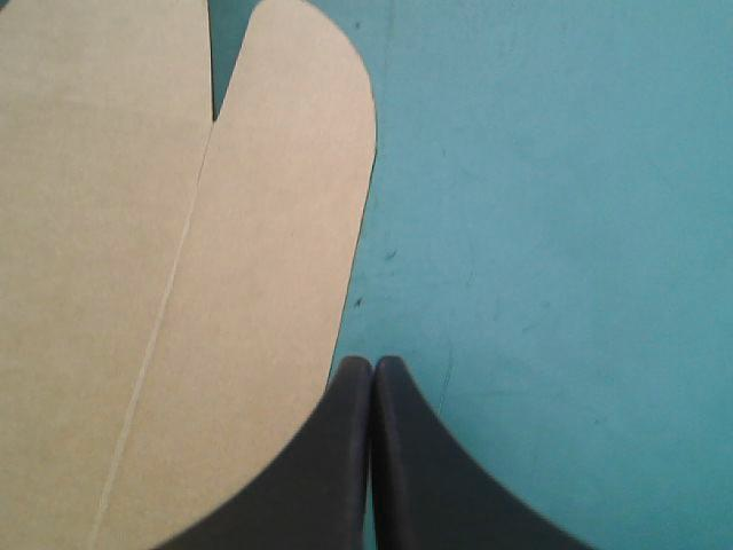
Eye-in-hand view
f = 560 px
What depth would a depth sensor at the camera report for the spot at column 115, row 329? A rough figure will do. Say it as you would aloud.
thirteen inches
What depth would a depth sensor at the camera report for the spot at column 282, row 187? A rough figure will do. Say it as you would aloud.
thirteen inches
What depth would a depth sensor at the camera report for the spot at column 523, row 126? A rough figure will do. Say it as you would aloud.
thirteen inches
